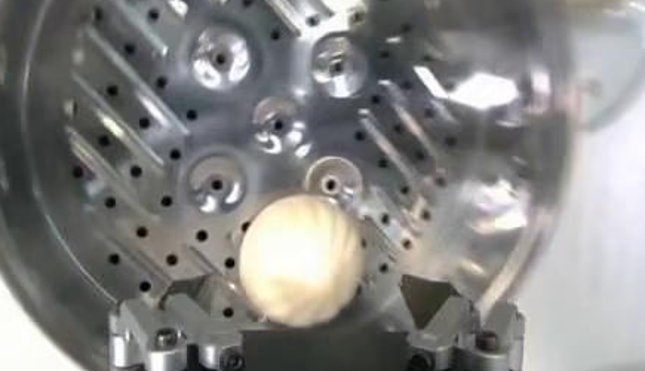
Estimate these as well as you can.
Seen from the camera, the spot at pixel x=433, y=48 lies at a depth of 32 centimetres.
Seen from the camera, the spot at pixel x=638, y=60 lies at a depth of 57 centimetres.
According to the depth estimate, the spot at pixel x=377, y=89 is 31 centimetres from the camera.
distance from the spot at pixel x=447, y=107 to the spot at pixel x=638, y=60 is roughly 37 centimetres
